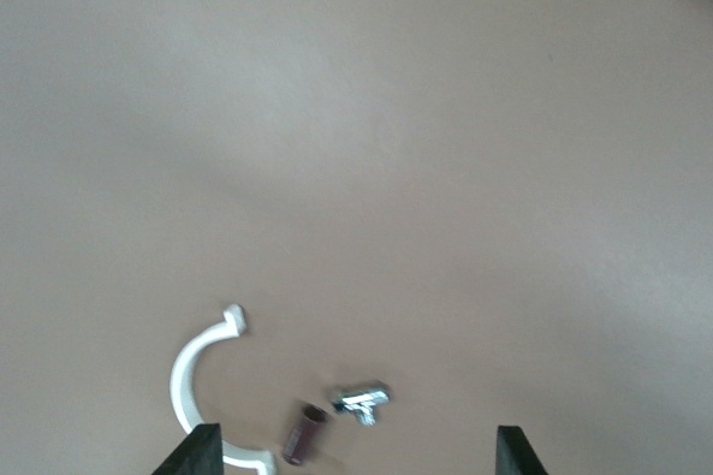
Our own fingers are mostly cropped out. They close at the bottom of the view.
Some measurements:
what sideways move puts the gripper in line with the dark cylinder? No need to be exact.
Left: 8cm.
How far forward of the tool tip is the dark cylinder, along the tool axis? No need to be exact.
About 33cm.
